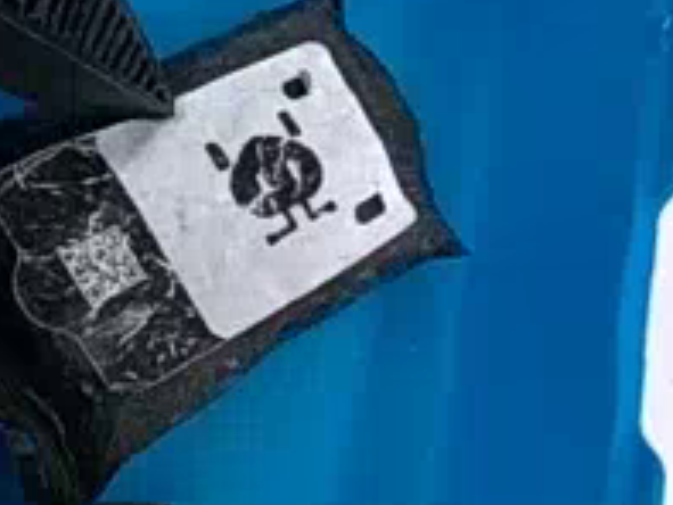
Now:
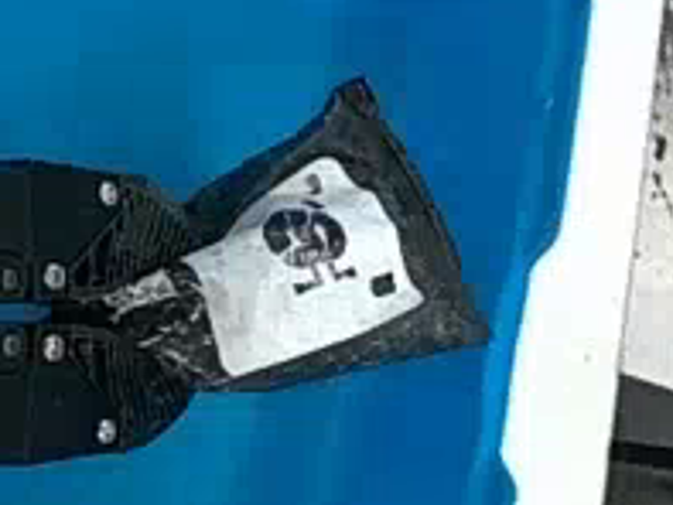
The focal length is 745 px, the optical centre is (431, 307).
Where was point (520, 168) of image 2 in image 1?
[639, 99]
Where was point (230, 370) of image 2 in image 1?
moved
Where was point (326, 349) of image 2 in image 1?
moved
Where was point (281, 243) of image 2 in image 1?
moved
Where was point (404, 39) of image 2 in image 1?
out of view
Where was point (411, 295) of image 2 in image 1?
moved
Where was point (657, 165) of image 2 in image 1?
out of view
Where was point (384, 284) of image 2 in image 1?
moved
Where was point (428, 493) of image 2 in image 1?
[560, 474]
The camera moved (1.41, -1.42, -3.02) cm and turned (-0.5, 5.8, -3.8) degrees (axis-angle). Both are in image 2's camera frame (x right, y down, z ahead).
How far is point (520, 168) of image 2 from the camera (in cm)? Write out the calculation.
In image 1: (639, 99)
Lens distortion: small
With the camera's turn undone = (639, 99) rotated by (0.5, -5.8, 3.8) degrees = (573, 108)
Parallax in y = 108 - 168 = -60 px
Pixels from centre = 108 - 307 = -199 px
Depth = (focal length * move down - pixels from centre * move ahead) / parallax = (745 * (-1.42) - (-199) * (-3.02)) / (-60) = (-1057.9 - 600.98) / (-60) = -1658.88 / (-60) = 27.6 cm
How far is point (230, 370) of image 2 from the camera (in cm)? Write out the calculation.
In image 1: it moved, so can't triangulate
Estimated depth ~ 18.8 cm
